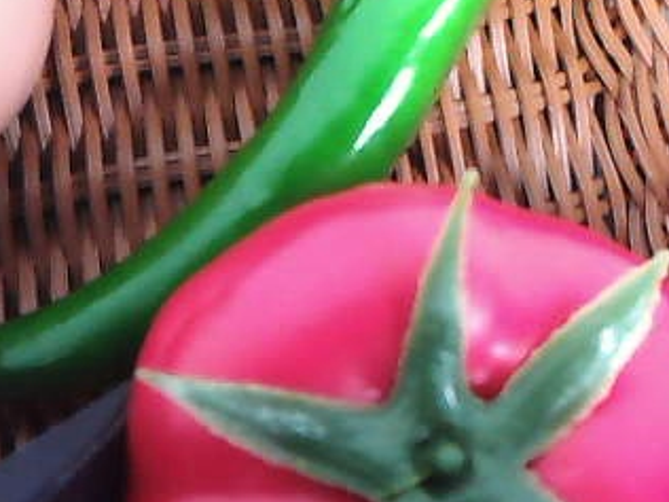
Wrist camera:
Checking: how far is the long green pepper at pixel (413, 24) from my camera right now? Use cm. 15.2 cm
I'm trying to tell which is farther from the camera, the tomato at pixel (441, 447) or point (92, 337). Point (92, 337)
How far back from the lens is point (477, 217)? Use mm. 105 mm
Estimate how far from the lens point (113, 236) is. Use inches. 7.0 in
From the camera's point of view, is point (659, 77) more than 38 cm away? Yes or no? No
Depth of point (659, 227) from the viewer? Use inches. 6.9 in
